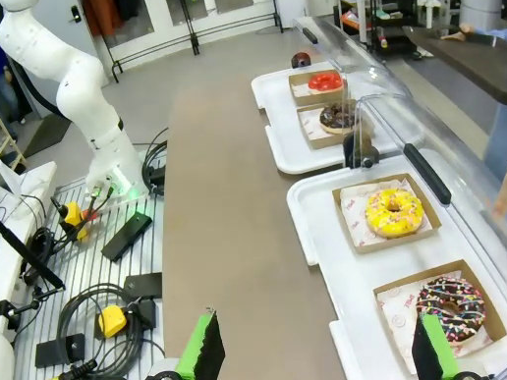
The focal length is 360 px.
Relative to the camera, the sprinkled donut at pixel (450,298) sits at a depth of 432 millimetres.
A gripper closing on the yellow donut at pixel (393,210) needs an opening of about 93 millimetres.
